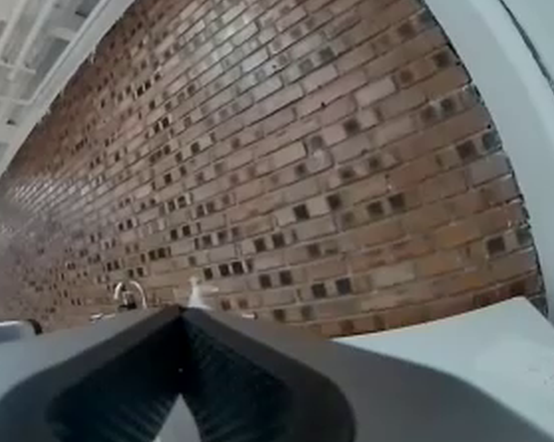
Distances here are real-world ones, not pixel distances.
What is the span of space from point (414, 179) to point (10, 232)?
3314mm

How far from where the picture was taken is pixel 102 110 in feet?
4.470

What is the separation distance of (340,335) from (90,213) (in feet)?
4.535

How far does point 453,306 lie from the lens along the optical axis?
770 millimetres

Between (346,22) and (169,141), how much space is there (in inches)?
31.30

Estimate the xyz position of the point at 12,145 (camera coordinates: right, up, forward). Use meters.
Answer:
(-2.518, 0.639, 2.108)

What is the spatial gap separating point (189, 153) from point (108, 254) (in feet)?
2.494

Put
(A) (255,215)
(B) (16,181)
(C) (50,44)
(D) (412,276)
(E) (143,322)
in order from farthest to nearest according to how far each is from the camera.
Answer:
(B) (16,181) > (C) (50,44) > (A) (255,215) > (D) (412,276) > (E) (143,322)

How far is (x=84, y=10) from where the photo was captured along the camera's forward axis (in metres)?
1.435

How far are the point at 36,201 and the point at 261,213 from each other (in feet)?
6.574

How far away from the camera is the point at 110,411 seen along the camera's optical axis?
69 millimetres

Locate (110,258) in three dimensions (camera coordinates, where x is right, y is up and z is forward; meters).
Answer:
(-0.837, -0.226, 1.405)

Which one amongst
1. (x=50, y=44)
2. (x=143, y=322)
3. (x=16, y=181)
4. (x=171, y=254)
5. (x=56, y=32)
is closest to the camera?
(x=143, y=322)

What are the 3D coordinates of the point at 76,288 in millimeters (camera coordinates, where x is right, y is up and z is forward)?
(-1197, -476, 1606)

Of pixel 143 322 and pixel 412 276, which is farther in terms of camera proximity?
pixel 412 276

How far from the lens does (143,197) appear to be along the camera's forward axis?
1247 mm

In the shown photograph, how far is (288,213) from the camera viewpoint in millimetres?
950

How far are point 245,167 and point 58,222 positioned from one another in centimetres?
151.2

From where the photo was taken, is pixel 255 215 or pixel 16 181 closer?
pixel 255 215

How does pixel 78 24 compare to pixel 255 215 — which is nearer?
pixel 255 215

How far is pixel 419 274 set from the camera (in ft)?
2.632

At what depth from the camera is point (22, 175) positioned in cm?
201.7

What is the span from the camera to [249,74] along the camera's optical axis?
3.127ft
